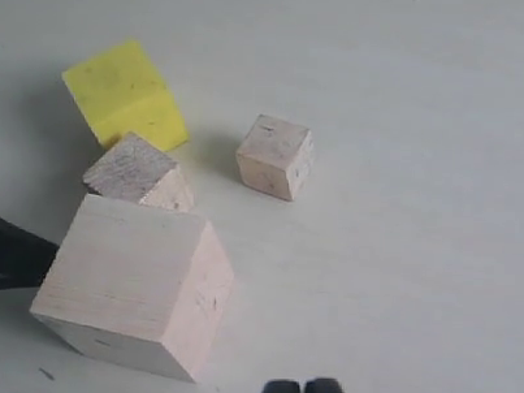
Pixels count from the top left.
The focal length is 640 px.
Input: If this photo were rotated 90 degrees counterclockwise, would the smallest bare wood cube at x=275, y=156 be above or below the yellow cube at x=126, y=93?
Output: above
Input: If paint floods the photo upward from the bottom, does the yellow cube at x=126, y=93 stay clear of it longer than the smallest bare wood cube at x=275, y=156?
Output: yes
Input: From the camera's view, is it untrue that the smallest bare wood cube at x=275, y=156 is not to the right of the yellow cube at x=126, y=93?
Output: yes
